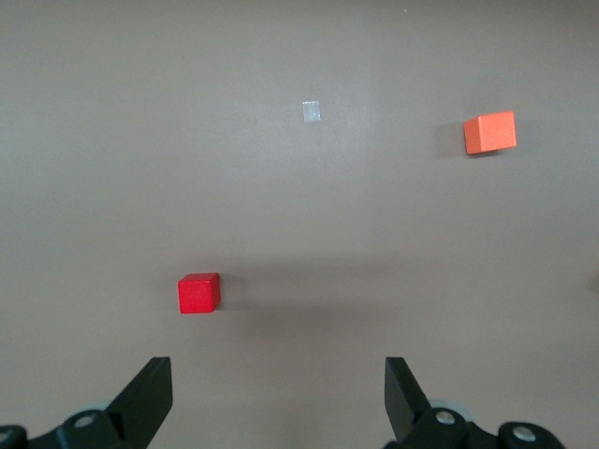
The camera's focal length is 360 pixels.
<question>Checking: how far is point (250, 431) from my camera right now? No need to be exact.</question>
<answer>60 cm</answer>
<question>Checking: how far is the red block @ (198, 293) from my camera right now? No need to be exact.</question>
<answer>52 cm</answer>
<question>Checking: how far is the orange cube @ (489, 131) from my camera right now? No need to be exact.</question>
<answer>49 cm</answer>
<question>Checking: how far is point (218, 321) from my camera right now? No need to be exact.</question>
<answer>58 cm</answer>
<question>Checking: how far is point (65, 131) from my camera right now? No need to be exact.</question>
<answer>54 cm</answer>
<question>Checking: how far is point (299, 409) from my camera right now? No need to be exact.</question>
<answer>59 cm</answer>
